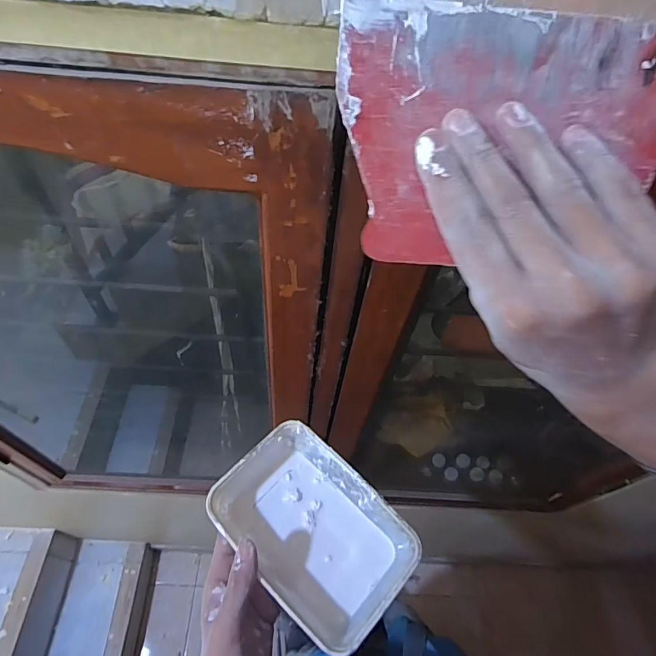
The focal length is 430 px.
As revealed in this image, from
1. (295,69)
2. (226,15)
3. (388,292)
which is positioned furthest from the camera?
(388,292)

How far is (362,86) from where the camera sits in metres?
0.216

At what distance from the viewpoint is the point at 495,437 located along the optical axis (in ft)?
3.563

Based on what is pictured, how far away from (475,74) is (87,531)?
2.284 metres

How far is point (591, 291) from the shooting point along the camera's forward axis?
0.177 m

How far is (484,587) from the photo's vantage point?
1.969m

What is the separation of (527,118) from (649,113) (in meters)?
0.067

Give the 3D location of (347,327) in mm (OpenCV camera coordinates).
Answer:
(21, -1, 464)

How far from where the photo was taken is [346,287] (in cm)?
40.6

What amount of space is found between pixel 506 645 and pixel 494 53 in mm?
2326

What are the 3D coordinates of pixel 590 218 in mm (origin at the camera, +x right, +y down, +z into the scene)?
(113, -47, 188)

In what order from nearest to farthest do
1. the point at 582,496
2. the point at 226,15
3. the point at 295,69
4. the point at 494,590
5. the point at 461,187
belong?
the point at 461,187, the point at 226,15, the point at 295,69, the point at 582,496, the point at 494,590

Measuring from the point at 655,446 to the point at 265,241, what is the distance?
298 mm

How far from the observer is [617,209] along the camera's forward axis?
0.632 ft

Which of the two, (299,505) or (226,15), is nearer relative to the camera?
(226,15)

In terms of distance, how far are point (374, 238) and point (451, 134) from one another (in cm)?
6.2

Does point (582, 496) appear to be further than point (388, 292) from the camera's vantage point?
Yes

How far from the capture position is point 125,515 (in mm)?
1978

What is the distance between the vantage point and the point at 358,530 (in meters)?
0.418

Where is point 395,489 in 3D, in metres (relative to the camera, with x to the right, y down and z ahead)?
(0.169, 0.403, 1.093)

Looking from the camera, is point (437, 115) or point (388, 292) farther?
point (388, 292)

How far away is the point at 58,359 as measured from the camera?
191.2 centimetres

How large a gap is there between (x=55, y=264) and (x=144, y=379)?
0.785 m
